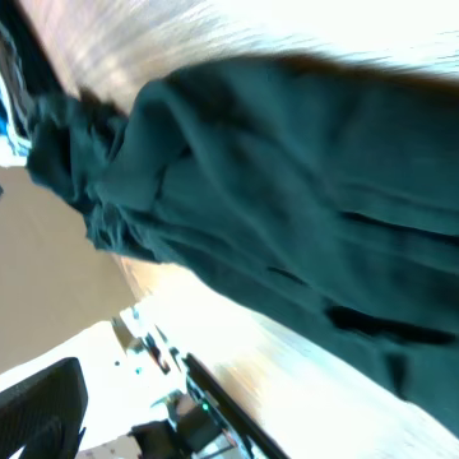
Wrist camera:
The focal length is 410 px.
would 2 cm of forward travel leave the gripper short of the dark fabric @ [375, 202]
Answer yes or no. Yes.
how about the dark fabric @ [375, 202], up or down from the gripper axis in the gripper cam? Up.
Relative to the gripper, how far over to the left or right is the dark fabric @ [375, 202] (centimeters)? Right: 2.4 cm.
